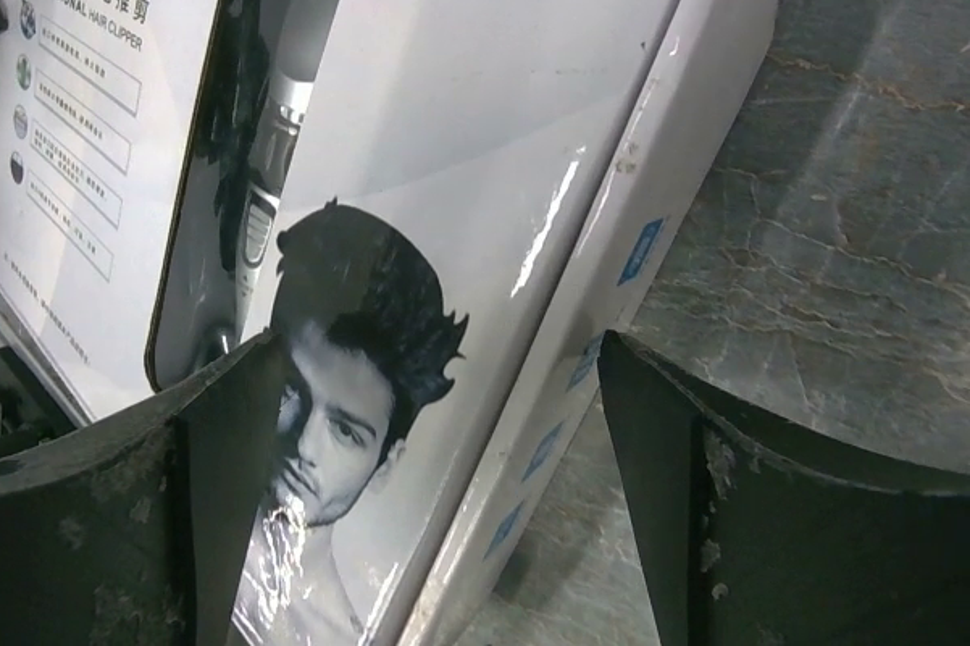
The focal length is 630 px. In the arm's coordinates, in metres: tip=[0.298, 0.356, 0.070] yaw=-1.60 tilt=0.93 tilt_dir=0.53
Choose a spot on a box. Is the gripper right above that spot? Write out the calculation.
Box: pixel (502, 96)
Going straight down, the gripper lands at: (442, 348)
Offset right in the picture ≈ 0.022 m
Offset up in the picture ≈ 0.055 m
Picture right, in the arm's axes = (cos(yaw), sin(yaw)) = (cos(-1.60), sin(-1.60)) = (-0.029, -1.000)
Picture up, in the arm's axes = (-sin(yaw), cos(yaw)) = (1.000, -0.029)
Move = offset right * picture right + offset up * picture up = 0.022 * (-0.029, -1.000) + 0.055 * (1.000, -0.029) = (0.054, -0.024) m
New position = tip + move = (0.298, 0.356) + (0.054, -0.024) = (0.352, 0.332) m
Length of the move = sqrt(0.054^2 + (-0.024)^2) = 0.059 m
Lined up (within 0.02 m)? 0.059 >= 0.02, so no
